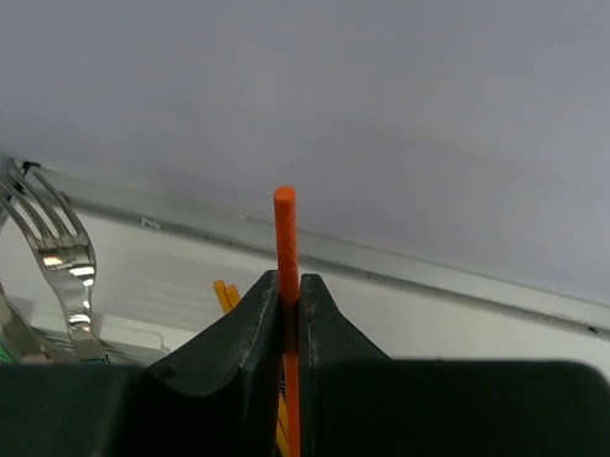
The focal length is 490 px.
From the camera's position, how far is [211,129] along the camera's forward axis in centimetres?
32.0

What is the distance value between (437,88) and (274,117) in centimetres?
9.9

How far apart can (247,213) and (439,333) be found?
0.182 metres

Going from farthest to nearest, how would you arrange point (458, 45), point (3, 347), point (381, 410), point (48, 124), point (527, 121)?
point (48, 124)
point (527, 121)
point (458, 45)
point (3, 347)
point (381, 410)

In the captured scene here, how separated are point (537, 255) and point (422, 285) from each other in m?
0.091

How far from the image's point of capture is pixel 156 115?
0.320 m

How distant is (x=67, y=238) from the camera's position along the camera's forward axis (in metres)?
0.199

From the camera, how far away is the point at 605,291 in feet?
1.276

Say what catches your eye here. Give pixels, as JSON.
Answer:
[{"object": "orange-red chopstick", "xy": [284, 227]}]

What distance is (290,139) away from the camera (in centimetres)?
31.0

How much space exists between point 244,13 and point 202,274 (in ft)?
0.678

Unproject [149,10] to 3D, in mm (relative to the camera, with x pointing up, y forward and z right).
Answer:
(111, 246, -79)

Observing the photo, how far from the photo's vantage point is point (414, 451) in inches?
1.19

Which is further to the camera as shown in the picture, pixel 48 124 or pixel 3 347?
pixel 48 124

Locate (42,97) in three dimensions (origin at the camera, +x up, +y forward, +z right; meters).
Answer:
(0.089, 0.328, -0.178)

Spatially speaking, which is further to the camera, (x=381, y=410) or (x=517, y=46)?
(x=517, y=46)

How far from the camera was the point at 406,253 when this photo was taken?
0.405 m

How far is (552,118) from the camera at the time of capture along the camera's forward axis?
9.82 inches
